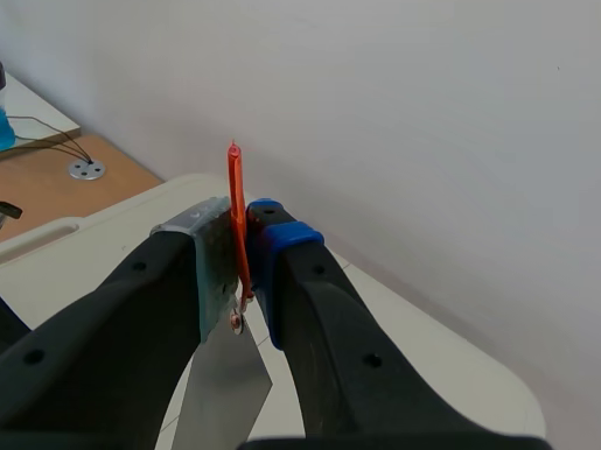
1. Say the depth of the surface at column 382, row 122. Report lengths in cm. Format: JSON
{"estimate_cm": 64.1}
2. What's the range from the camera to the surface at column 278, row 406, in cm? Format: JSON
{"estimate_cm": 43.2}
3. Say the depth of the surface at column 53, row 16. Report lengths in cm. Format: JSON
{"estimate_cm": 97.5}
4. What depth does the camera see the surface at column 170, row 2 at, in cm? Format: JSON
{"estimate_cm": 76.4}
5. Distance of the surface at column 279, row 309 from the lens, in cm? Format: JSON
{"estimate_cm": 10.4}
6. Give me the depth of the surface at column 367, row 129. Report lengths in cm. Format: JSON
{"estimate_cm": 65.9}
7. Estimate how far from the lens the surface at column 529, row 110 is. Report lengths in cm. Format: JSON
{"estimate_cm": 52.8}
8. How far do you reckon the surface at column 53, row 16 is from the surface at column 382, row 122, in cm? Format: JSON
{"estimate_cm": 81.3}
